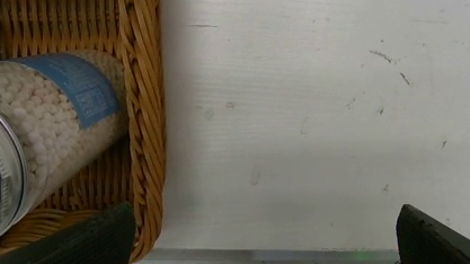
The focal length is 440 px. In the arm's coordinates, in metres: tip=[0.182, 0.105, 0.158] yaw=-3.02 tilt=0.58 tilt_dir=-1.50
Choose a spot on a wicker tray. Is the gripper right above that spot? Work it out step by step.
Wicker tray: at (6, 0)
Going straight down, the gripper lands at: (266, 122)
Gap right in the picture ≈ -0.152 m
Gap up in the picture ≈ 0.075 m
Picture right, in the arm's axes = (cos(yaw), sin(yaw)) = (cos(-3.02), sin(-3.02)) = (-0.993, -0.121)
Picture up, in the arm's axes = (-sin(yaw), cos(yaw)) = (0.121, -0.993)
Move = gap right * picture right + gap up * picture up = -0.152 * (-0.993, -0.121) + 0.075 * (0.121, -0.993) = (0.160, -0.056) m
Target = tip + move = (0.182, 0.105) + (0.160, -0.056) = (0.342, 0.049) m
Length of the move = sqrt(0.160^2 + (-0.056)^2) = 0.170 m
Lined up (within 0.02 m)? 0.170 >= 0.02, so no
